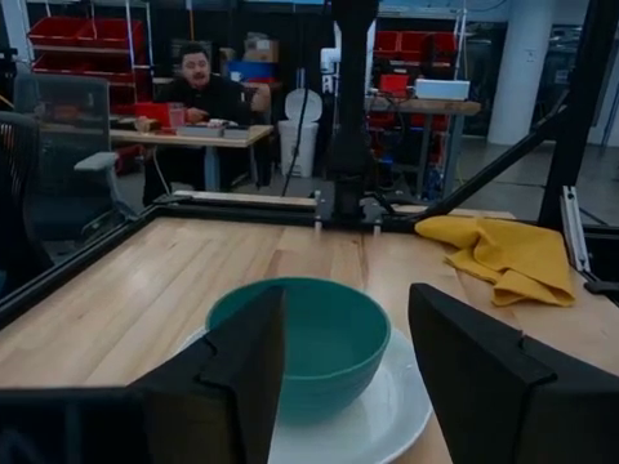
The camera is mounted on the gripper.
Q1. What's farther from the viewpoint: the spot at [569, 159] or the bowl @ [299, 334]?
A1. the spot at [569, 159]

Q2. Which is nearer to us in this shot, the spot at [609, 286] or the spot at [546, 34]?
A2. the spot at [609, 286]

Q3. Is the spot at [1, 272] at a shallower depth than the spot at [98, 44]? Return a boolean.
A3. true

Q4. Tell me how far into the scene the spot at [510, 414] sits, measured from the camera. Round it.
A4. 6 centimeters

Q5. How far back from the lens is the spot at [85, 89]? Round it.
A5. 209 centimeters

